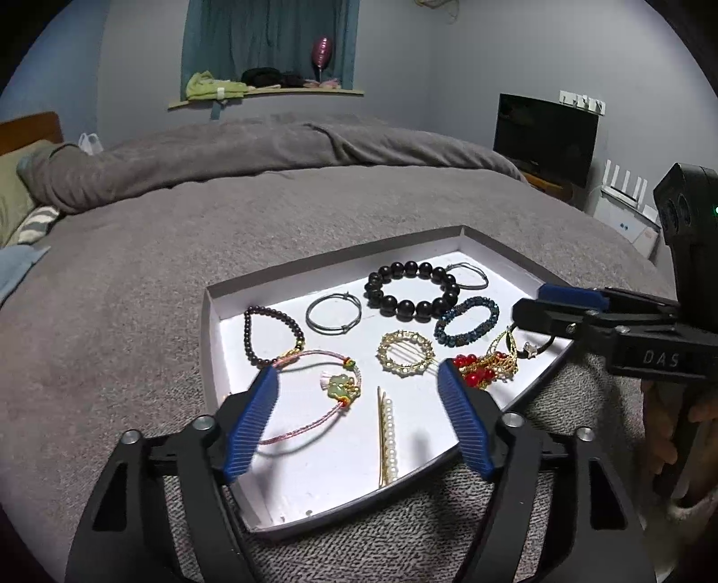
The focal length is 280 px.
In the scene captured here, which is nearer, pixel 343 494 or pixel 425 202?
pixel 343 494

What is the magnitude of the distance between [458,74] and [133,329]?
2659 mm

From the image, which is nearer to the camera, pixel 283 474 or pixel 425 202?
pixel 283 474

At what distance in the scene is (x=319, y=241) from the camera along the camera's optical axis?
0.34m

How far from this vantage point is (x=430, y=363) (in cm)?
18.8

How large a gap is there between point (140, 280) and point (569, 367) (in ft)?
1.48

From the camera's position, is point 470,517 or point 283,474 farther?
point 283,474

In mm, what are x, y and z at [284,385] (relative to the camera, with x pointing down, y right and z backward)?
(59, -49, -170)

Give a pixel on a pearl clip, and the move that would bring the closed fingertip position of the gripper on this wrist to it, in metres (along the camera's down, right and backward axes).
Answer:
[388, 441], offset (0.046, 0.017, -0.007)

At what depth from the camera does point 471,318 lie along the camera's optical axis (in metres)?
0.23

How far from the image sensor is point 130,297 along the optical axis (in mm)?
232

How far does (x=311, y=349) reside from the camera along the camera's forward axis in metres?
0.20

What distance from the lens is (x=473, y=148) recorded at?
2.769 ft

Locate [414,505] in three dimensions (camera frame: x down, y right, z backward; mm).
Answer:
(101, 27, -104)

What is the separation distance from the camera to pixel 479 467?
0.06m

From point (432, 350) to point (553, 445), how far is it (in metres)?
0.13

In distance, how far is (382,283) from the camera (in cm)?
26.4

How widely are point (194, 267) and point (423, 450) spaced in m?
0.30
